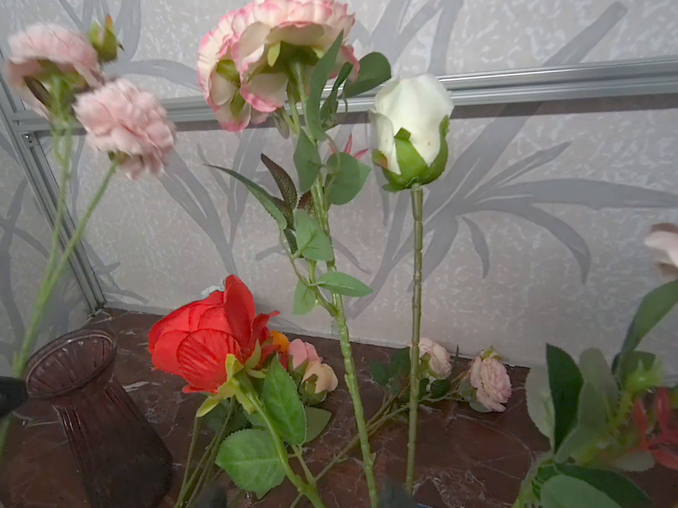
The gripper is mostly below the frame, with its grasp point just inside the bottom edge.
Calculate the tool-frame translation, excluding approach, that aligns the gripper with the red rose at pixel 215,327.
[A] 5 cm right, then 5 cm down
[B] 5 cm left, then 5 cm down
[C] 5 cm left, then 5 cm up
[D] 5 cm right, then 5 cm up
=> [B]
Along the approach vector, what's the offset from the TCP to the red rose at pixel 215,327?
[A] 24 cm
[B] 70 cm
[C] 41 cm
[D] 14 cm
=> [D]
